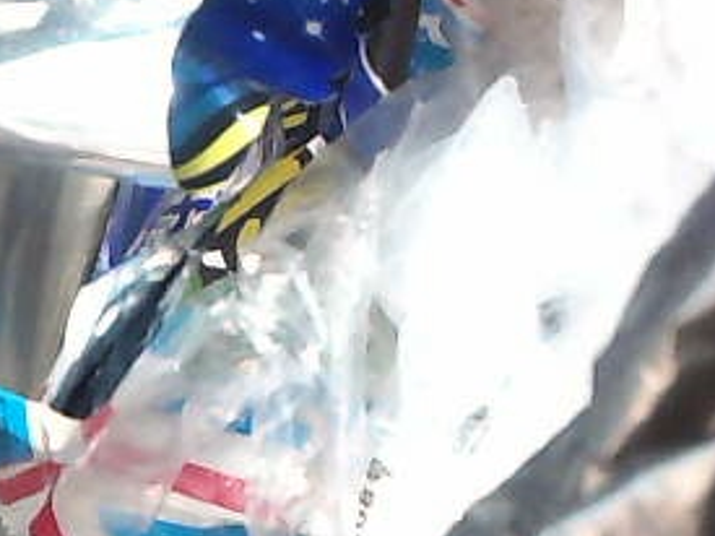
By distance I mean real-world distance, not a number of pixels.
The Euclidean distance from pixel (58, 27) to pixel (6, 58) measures 1 centimeter.
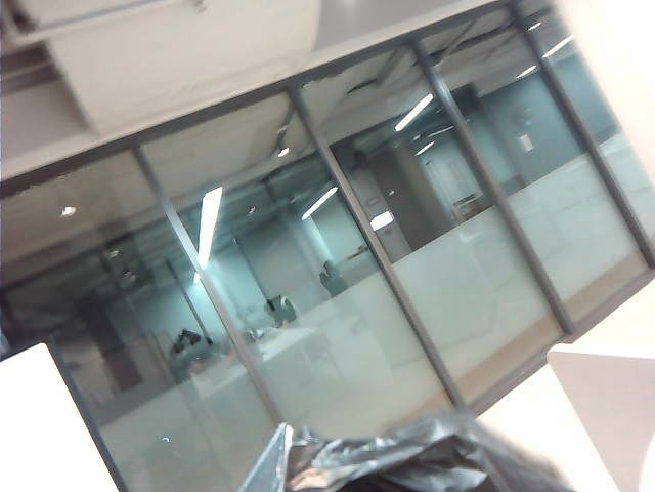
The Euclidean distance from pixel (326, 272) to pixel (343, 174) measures 71 centimeters.
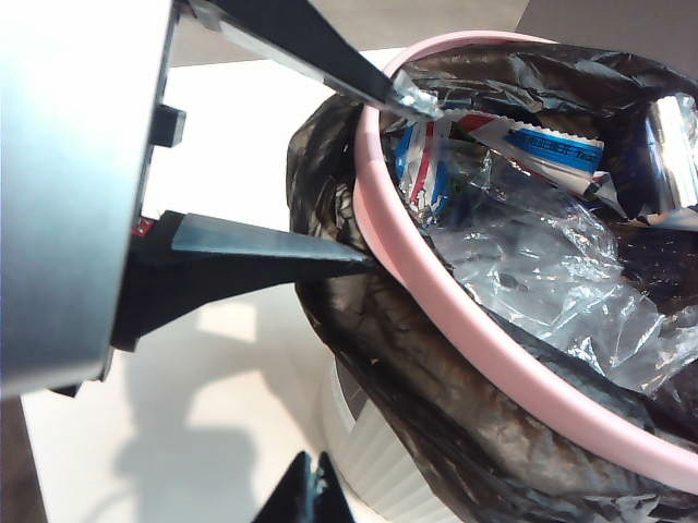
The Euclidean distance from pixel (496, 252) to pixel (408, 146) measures 7 centimeters.
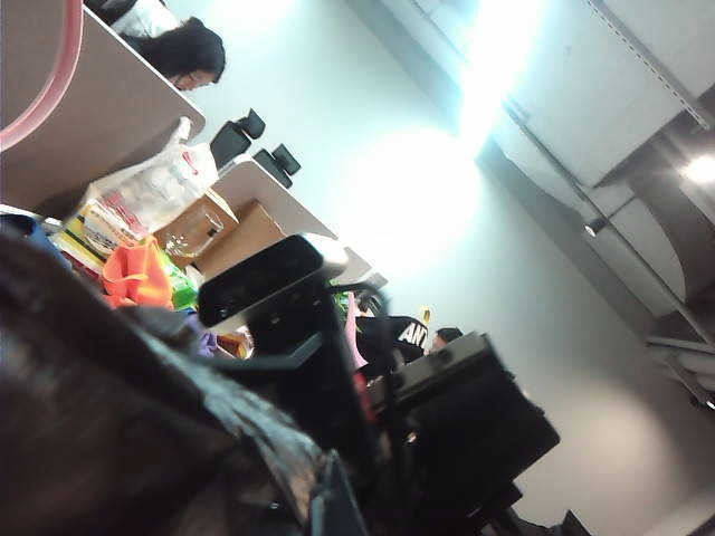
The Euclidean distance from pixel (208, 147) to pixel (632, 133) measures 286 centimeters.
